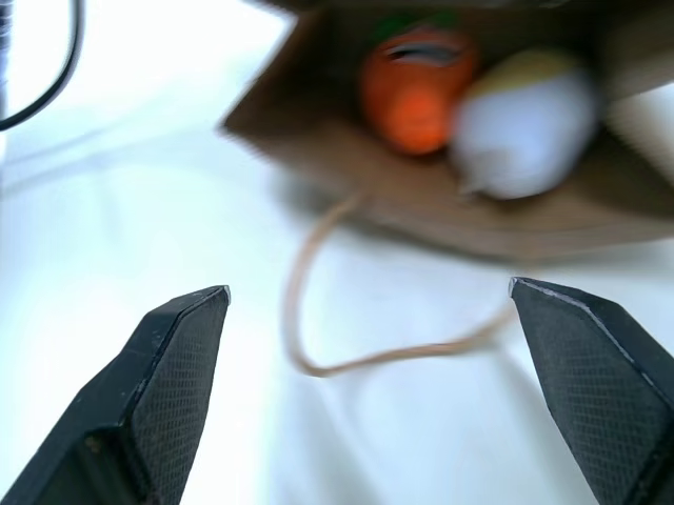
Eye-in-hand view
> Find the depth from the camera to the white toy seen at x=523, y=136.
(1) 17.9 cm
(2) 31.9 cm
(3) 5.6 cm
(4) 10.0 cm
(1) 17.9 cm
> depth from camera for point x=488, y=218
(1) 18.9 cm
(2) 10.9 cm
(1) 18.9 cm
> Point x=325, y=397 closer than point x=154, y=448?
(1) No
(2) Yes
(1) No
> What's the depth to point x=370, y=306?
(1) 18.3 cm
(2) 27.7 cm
(1) 18.3 cm
